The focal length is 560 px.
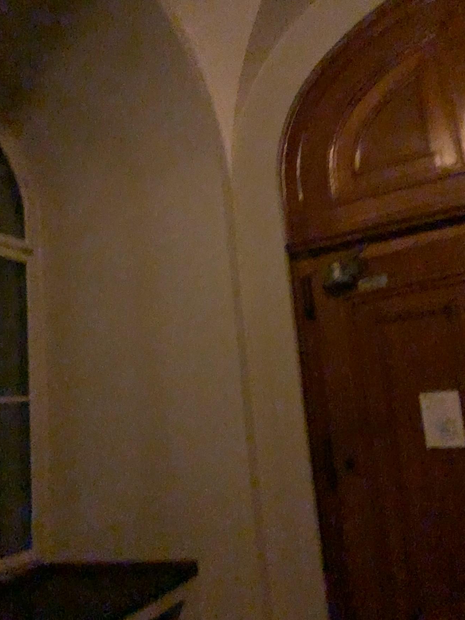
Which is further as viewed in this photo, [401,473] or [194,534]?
[194,534]

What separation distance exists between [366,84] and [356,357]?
177 centimetres

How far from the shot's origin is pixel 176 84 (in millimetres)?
3755

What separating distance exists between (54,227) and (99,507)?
2003mm

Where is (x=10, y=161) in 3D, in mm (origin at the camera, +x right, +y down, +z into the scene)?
(-1635, -1090, 4129)

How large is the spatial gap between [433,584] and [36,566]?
2392mm

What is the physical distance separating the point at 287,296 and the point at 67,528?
2120 mm

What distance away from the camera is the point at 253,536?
3.42m

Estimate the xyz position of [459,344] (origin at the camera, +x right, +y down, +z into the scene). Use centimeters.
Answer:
(122, 18, 302)

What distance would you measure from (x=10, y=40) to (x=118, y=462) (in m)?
2.82

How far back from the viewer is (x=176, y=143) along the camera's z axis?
152 inches

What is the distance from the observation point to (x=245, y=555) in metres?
3.38

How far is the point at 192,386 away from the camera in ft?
11.9

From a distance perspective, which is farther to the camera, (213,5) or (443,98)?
(213,5)

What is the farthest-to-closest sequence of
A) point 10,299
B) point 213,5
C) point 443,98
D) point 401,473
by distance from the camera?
point 10,299 → point 213,5 → point 443,98 → point 401,473

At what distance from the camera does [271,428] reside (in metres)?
3.56

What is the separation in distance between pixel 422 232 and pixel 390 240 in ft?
0.63

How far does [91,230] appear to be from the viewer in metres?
4.05

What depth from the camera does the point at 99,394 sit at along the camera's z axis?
151 inches

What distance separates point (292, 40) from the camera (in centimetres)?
382

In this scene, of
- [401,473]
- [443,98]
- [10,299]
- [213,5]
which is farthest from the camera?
[10,299]

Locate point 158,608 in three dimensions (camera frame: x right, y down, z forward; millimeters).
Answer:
(-389, 1557, 2956)
